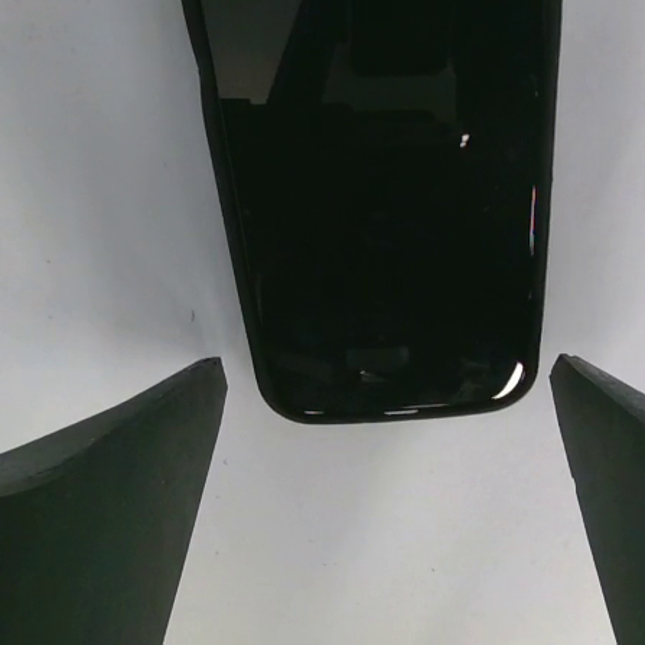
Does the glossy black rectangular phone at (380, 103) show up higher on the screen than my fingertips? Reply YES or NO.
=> YES
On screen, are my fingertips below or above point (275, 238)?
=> below
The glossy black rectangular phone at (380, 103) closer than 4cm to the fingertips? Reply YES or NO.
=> NO
